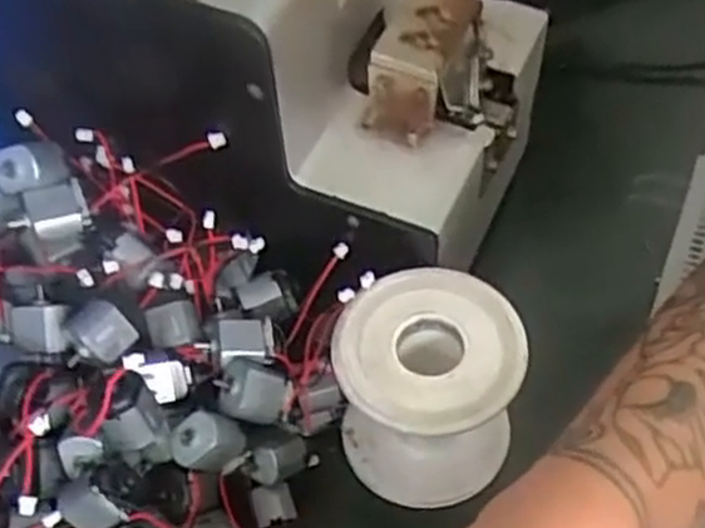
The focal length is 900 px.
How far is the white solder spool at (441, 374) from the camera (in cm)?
32.4
